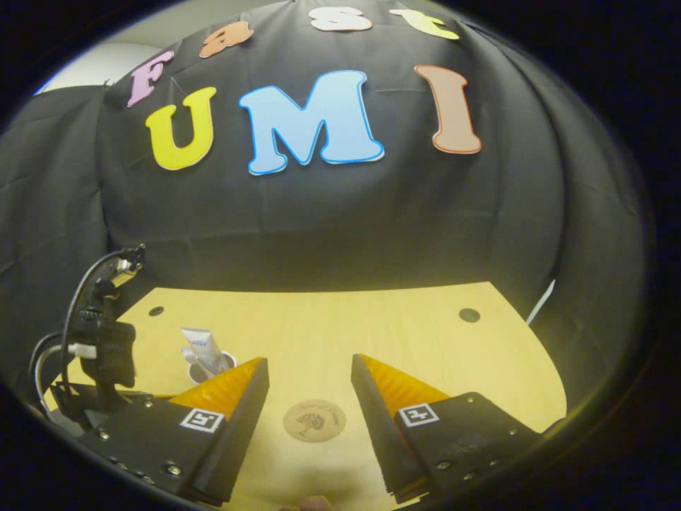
The image puts the point at (x=434, y=341) at a depth of 41.2 centimetres.
Relative to the camera, the point at (x=142, y=339) sits at a depth of 37.1 centimetres.
Looking through the camera, the point at (x=460, y=268) is about 62.0 centimetres away.
